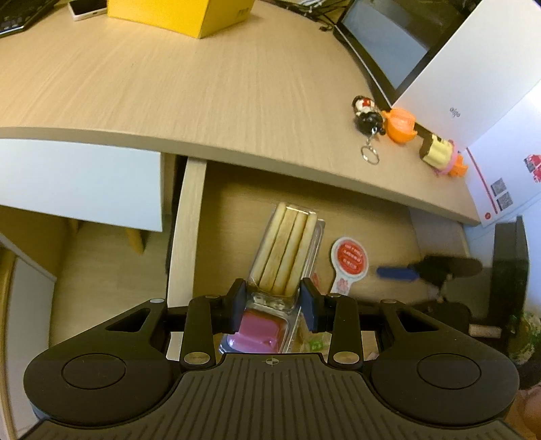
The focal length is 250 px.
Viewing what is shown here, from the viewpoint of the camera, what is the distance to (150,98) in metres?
0.18

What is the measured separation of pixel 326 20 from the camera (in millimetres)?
482

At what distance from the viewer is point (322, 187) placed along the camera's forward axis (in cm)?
38.3

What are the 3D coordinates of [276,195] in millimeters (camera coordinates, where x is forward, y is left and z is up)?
(344, -5, 39)

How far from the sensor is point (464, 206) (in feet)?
1.04

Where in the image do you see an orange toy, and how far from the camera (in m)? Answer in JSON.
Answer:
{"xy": [400, 125], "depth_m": 0.281}

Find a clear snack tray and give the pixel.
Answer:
(286,246)

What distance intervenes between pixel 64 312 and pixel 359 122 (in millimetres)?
1024

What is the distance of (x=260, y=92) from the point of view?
0.776 ft

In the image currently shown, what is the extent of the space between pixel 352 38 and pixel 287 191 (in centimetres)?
36.5

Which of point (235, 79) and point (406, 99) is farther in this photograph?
point (406, 99)

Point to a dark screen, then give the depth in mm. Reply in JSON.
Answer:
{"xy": [382, 37], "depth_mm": 316}

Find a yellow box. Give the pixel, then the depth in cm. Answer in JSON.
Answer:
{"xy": [189, 13], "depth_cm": 22.1}

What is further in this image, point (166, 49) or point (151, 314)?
point (166, 49)

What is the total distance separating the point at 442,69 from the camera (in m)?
0.23

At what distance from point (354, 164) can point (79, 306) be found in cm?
96.0

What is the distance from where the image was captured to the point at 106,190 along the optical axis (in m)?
0.21

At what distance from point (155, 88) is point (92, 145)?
7.7cm

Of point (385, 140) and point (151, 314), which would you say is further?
point (385, 140)

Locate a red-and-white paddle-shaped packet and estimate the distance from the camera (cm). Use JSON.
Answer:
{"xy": [350, 260], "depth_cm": 33.3}

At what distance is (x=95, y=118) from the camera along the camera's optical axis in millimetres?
155

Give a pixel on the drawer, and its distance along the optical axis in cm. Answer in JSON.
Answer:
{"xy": [222, 216], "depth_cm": 29.9}

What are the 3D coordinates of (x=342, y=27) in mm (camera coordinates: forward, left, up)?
(438, -159, 452)
